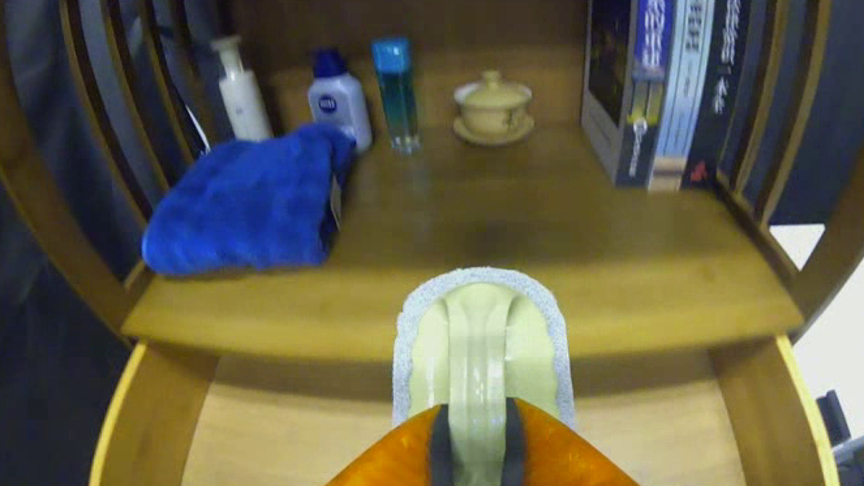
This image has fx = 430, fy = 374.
Prompt: How far from the camera would you say the blue towel at (244, 206) is? Tell me briefly.
Response: Somewhere near 0.302 meters.

Prompt: Measure the width of the lidded teacup at (493, 104) from the image. Tell me briefly.
Response: The lidded teacup at (493, 104): about 0.078 meters.

Prompt: how far away is the open drawer at (283, 443) from the camera in this shot
Tell me briefly.
Response: Approximately 0.307 meters.

Prompt: Give me the range from the camera to the lidded teacup at (493, 104). Answer in a sentence.
Response: The depth is 0.427 meters.

